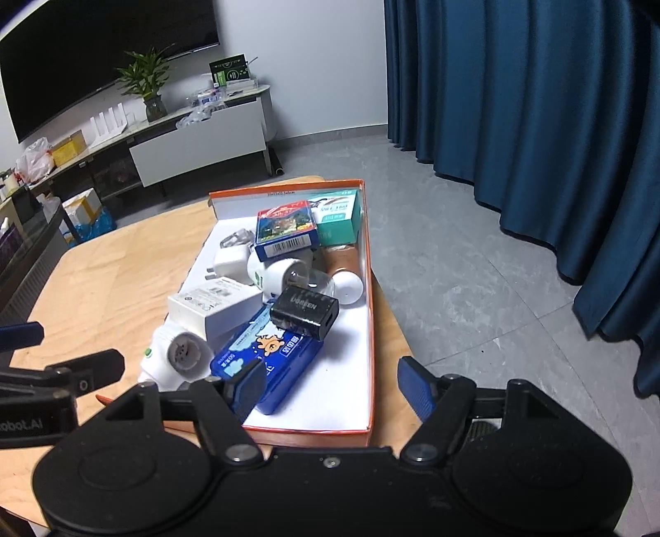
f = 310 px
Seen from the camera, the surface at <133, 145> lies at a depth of 113.4 cm.
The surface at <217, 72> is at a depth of 124.0 cm.
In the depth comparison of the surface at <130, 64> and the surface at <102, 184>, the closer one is the surface at <130, 64>.
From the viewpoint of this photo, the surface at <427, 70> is 114.7 cm away.
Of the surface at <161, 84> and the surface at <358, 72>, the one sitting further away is the surface at <358, 72>.
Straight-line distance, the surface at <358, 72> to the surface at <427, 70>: 55.6 cm.
